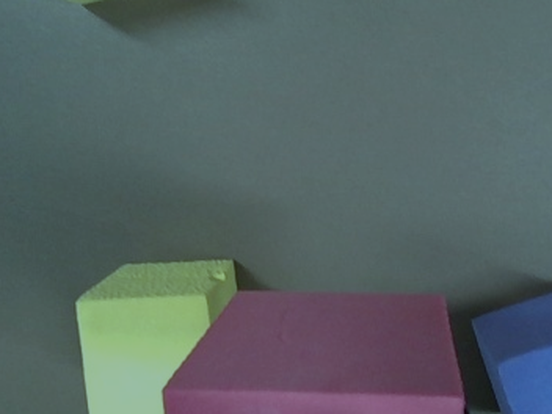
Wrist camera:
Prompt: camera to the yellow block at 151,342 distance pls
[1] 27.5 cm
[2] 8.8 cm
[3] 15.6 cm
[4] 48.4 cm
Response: [1]

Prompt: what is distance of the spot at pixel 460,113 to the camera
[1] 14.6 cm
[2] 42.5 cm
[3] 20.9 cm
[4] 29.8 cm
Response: [4]

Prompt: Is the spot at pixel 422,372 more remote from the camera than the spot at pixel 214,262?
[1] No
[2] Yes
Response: [1]

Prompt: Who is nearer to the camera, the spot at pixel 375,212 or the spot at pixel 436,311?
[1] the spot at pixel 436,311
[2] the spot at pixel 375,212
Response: [1]

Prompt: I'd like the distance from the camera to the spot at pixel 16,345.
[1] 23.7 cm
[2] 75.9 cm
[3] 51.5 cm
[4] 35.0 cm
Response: [4]

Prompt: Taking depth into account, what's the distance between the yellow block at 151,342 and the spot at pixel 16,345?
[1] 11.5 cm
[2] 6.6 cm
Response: [1]

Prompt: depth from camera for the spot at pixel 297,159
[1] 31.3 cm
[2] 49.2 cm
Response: [1]

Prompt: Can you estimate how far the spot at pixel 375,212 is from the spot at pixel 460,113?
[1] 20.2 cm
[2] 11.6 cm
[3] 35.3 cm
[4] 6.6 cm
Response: [4]

